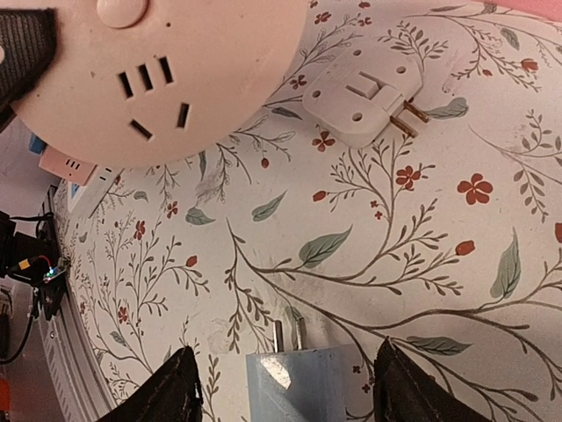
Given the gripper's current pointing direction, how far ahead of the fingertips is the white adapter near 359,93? 10.8 centimeters
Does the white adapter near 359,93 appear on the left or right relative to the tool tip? right
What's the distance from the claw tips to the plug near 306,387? 2.6 centimeters
